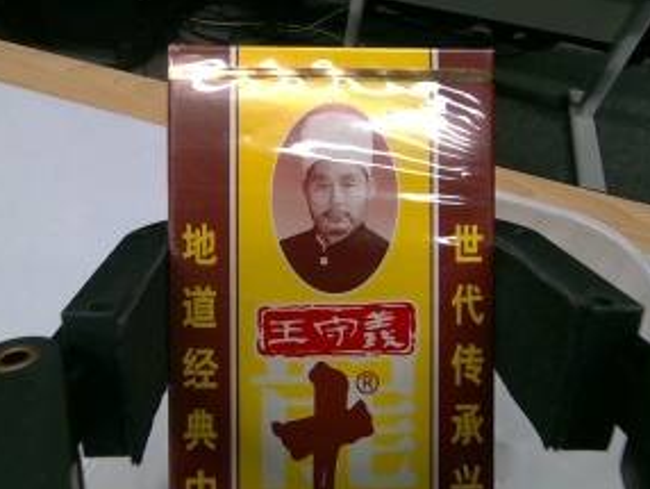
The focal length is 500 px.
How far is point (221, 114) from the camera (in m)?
0.087
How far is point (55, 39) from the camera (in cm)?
145.4
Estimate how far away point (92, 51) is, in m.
1.507
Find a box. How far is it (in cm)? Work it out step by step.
Pixel: (330, 139)
Edges: (171, 268), (492, 268)
Size in pixels = 492 - 171 = 321 px
True size ~ 5.6 cm
Distance = focal length * true size / size in pixels = 500 * 5.6 / 321 = 8.7 cm
